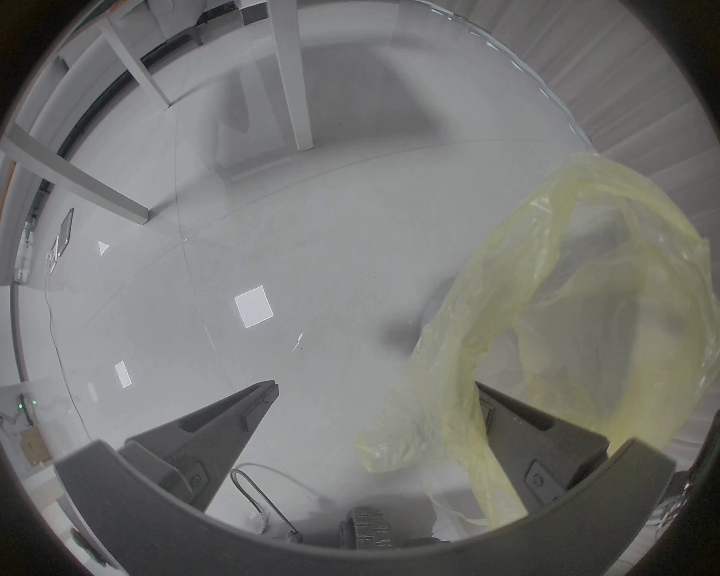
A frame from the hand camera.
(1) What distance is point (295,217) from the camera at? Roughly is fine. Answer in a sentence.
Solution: From the viewpoint of this photo, point (295,217) is 26 cm away.
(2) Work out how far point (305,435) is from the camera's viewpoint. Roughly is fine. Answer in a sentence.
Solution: Looking through the camera, point (305,435) is about 24 cm away.
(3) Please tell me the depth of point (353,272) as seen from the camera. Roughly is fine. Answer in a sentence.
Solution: Point (353,272) appears at a camera distance of 26 cm.
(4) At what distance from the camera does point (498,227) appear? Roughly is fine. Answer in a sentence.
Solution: Along the camera's viewing axis, point (498,227) is 30 cm out.
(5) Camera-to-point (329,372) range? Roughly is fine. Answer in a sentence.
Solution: In this image, the depth of point (329,372) is roughly 25 cm.
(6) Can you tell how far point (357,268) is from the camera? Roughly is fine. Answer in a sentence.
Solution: Relative to the camera, point (357,268) sits at a depth of 26 cm.
